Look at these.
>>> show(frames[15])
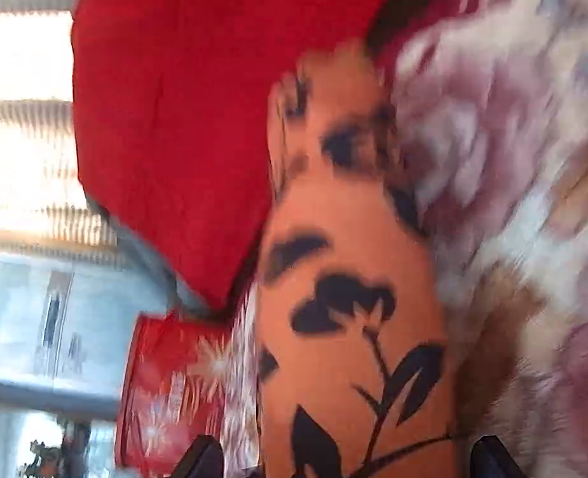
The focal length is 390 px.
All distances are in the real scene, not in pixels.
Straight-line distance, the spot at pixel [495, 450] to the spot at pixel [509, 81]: 0.168 m.
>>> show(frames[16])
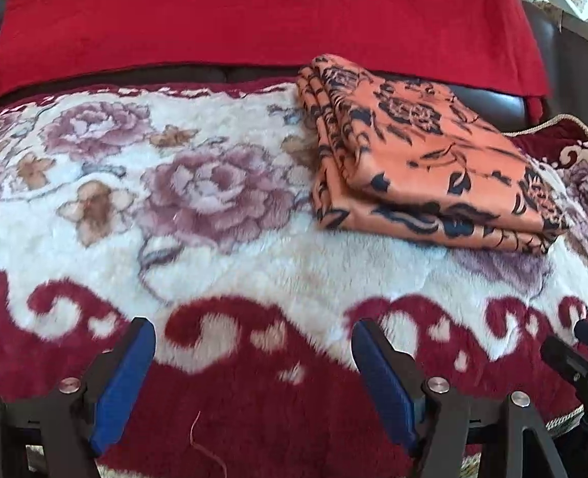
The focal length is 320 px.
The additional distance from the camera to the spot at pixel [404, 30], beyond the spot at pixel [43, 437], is 0.401 m.
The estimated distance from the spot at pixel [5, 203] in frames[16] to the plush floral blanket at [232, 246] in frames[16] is 0.208 m.
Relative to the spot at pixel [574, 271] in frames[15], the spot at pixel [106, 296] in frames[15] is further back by 1.332 m.
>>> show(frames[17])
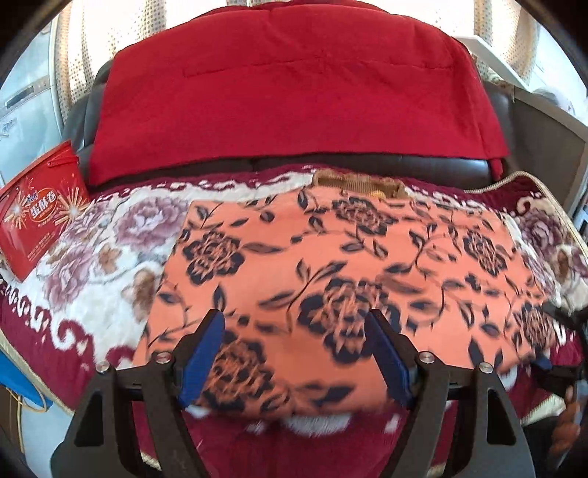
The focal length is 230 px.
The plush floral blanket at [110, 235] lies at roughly 0.271 m from the camera.
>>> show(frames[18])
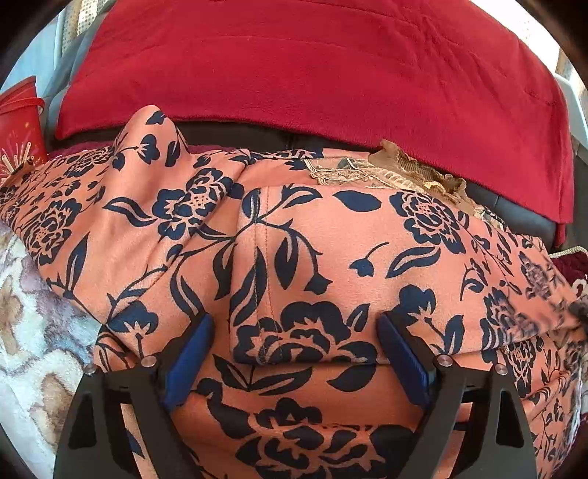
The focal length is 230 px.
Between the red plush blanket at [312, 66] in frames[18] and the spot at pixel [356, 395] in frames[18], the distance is 0.327 m.
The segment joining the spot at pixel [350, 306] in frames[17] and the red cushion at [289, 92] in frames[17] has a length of 0.464 m.
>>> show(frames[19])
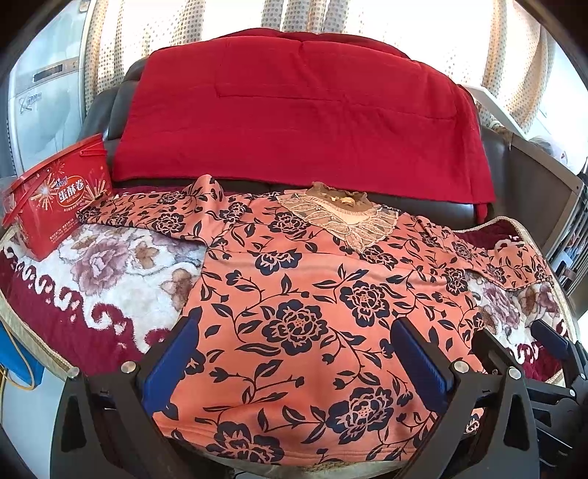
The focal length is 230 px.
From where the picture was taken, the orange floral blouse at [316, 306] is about 0.261 m away.
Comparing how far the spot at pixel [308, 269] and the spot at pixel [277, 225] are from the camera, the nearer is the spot at pixel [308, 269].
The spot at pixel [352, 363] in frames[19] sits 0.208 m from the camera.
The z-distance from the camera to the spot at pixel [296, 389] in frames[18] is 0.088 m.
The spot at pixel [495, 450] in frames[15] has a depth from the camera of 0.081 m.
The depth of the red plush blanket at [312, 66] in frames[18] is 0.216 m.
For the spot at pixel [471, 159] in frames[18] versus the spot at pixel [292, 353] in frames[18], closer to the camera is the spot at pixel [292, 353] in frames[18].
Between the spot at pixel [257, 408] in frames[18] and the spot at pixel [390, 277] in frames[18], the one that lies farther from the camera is the spot at pixel [390, 277] in frames[18].
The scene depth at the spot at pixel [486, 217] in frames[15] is 0.153 m.
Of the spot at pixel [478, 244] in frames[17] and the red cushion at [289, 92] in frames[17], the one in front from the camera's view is the spot at pixel [478, 244] in frames[17].
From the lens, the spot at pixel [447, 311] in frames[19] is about 0.278 m away.
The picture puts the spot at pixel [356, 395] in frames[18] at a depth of 0.083 m.
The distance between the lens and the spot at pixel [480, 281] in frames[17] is 0.171 m.
